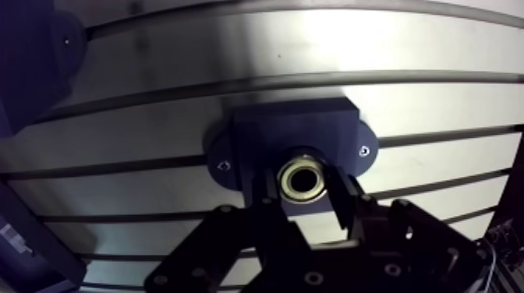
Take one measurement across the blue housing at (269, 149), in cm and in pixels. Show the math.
Physical size ≈ 10.8 cm
Opposite edges: (208, 166), (364, 124)
Size in pixels = √((364 − 208)² + (166 − 124)²) = 162 px
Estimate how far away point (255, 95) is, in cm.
18.7
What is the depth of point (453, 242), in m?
0.098
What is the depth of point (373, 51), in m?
0.174
